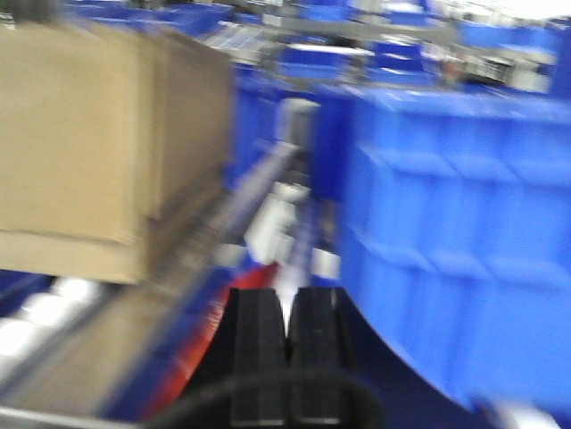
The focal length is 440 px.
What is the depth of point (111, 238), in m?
0.346
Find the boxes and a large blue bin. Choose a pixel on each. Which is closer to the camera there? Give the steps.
Boxes: pixel (99, 144), depth ≈ 32.7 cm
Large blue bin: pixel (464, 215), depth ≈ 22.6 cm
Compare the depths: 22.6 < 32.7
Closer: large blue bin
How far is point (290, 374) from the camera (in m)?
0.079
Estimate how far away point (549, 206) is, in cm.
21.9
